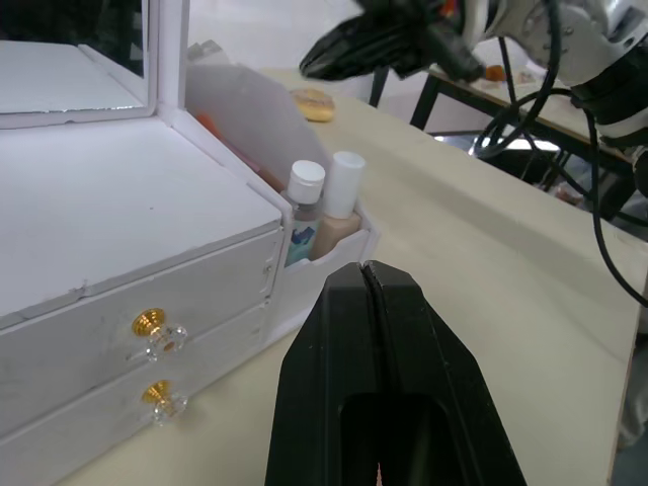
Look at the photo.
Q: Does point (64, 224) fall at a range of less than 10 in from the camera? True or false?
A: true
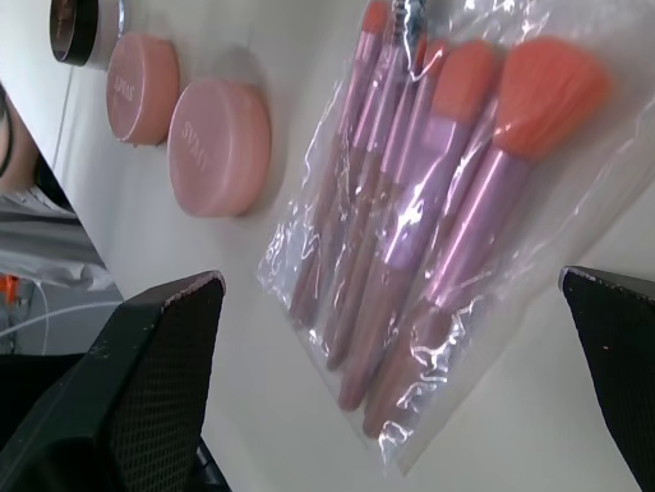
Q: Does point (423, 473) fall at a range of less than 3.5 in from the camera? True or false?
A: false
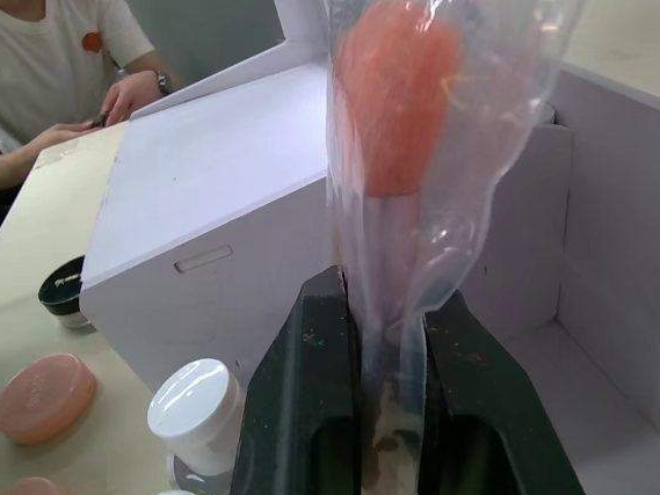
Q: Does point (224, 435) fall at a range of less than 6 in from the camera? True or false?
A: true
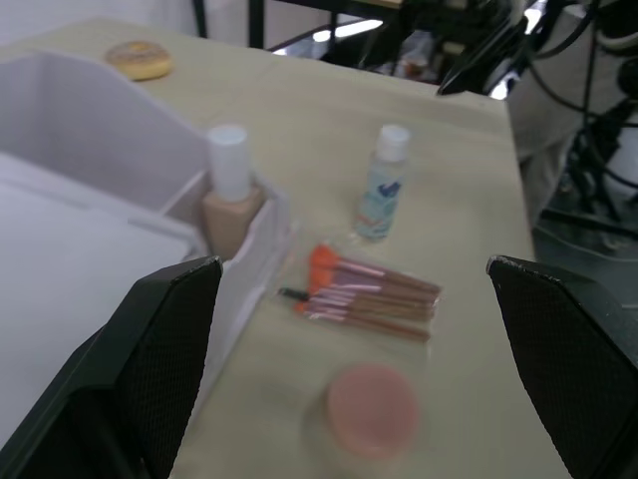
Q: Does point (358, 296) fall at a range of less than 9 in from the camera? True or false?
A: false
